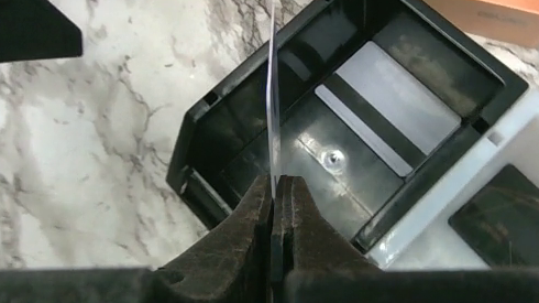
- gap fingertips the dark card: 20 centimetres.
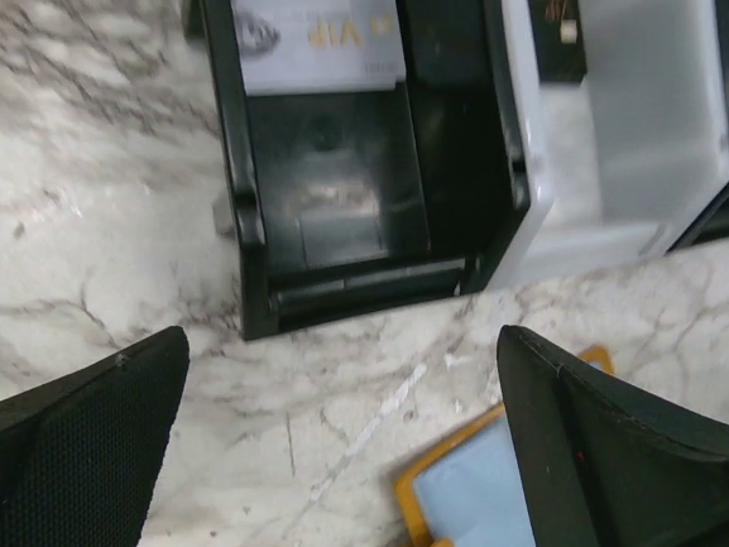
- gap fingertips the pale credit card: 19 centimetres.
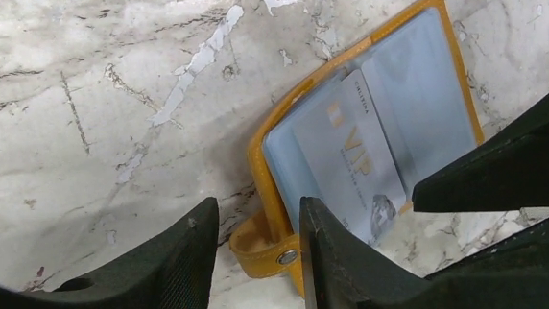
- gap fingertips the pale credit card: 7 centimetres.
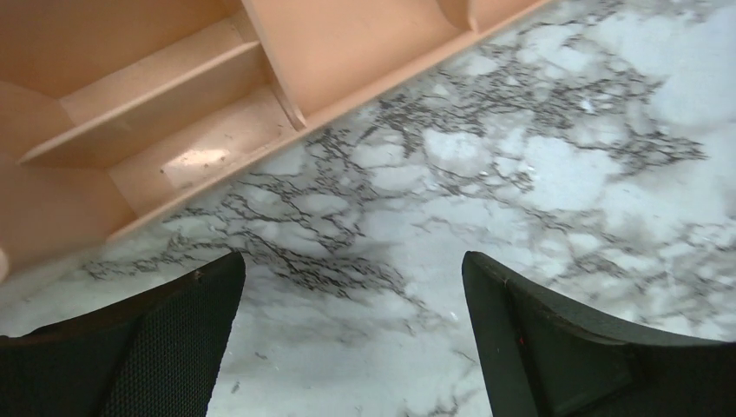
- gap fingertips the peach file organiser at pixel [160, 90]: 9 centimetres.
